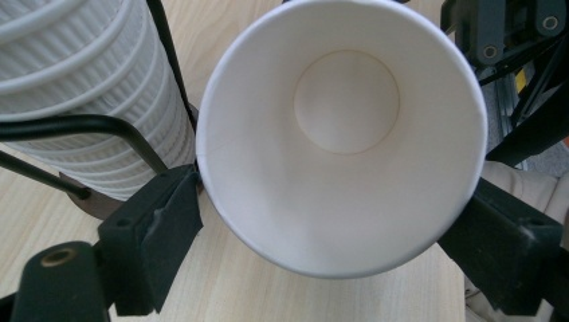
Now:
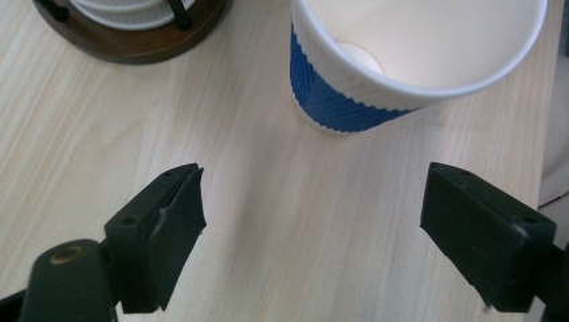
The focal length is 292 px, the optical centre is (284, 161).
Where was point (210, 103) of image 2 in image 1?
[200, 252]
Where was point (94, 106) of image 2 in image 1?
hidden
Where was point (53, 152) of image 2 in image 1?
hidden
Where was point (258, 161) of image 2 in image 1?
[241, 298]
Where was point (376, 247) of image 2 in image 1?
out of view
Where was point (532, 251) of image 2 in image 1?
on the gripper
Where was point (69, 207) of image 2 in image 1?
out of view
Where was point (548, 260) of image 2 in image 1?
on the gripper
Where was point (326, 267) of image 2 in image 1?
out of view
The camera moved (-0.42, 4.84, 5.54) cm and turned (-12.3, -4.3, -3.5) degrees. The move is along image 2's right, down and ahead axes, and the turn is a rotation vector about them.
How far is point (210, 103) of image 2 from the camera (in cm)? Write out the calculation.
Same point in image 1: (200, 252)
Lens distortion: small
Corrected for the turn = (200, 252) rotated by (12.3, 4.3, 3.5) degrees = (223, 181)
Shift in y = 181 − 103 = 78 px
Pixels from centre = 181 − 161 = 20 px
Depth = (focal length × move down − pixels from centre × move ahead) / shift = (292 × 4.84 − 20 × 5.54) / 78 = (1413.28 − 110.8) / 78 = 1302.48 / 78 = 16.7 cm
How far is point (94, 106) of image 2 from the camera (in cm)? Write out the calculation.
Same point in image 1: hidden, so can't triangulate
Depth by eye ≈ 15.9 cm
